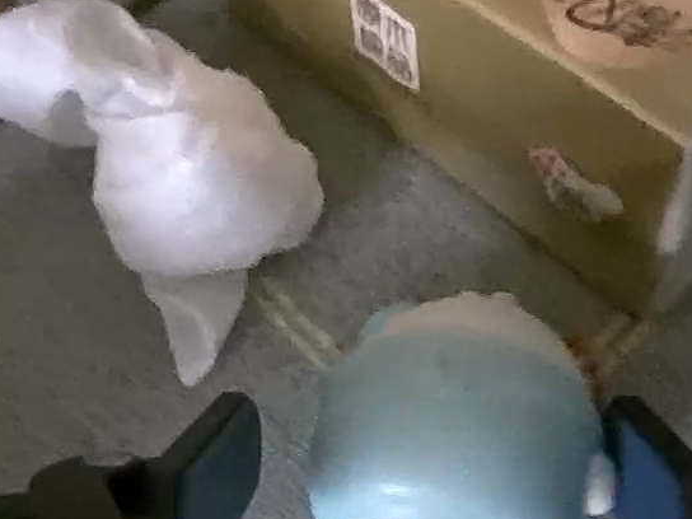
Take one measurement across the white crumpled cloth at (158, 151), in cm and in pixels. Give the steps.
Actual span ≈ 4.1 cm
Opposite edges: (93, 203), (249, 79)
Span in the image = √((249 − 93)² + (203 − 79)²) = 199 px
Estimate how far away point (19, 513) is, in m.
0.092
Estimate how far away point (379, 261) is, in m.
0.198
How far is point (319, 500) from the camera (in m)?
0.133
